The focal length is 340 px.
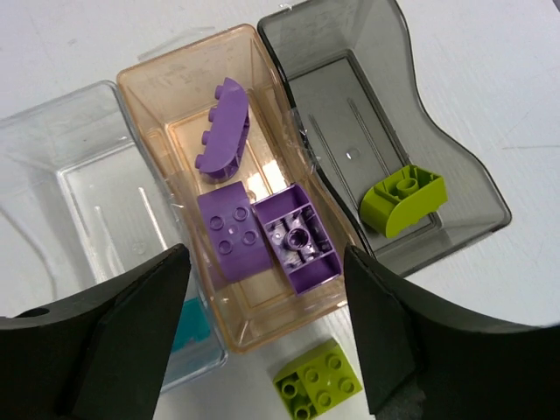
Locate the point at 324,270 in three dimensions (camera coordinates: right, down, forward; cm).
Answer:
(2.6, 3.3, 20.2)

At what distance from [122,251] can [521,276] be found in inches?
11.12

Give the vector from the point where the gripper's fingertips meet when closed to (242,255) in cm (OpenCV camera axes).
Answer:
(-1.7, 0.8, 6.5)

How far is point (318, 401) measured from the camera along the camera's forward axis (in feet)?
0.683

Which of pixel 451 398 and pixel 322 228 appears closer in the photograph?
pixel 451 398

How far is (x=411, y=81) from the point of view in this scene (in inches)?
8.18

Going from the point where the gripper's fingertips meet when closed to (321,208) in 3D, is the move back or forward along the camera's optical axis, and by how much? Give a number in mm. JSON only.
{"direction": "forward", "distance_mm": 53}

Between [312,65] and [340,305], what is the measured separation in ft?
0.576

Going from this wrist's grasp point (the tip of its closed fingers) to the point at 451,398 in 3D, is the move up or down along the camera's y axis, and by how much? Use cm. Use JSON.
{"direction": "down", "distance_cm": 1.7}

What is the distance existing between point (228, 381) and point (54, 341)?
0.186 meters

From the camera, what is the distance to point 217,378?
8.89 inches

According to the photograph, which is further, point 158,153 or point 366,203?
point 366,203

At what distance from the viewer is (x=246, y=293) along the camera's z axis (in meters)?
0.232

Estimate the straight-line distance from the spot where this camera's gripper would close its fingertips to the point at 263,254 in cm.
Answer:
6.7

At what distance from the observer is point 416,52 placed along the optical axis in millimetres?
261

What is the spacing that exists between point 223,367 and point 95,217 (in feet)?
0.441

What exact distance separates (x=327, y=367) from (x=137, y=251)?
5.76 inches

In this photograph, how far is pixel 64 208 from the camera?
235mm

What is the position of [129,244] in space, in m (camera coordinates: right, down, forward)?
(-0.104, 0.020, 0.234)

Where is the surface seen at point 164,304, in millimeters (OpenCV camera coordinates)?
(-41, 32, 121)

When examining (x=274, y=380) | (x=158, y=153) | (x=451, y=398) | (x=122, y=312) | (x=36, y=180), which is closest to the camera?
(x=451, y=398)

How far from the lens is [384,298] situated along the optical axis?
0.095 meters

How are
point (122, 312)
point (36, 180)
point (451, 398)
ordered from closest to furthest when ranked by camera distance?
point (451, 398)
point (122, 312)
point (36, 180)

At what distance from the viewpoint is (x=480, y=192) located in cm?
19.1

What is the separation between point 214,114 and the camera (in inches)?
8.38

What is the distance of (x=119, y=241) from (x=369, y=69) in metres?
0.215

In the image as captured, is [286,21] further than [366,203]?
No
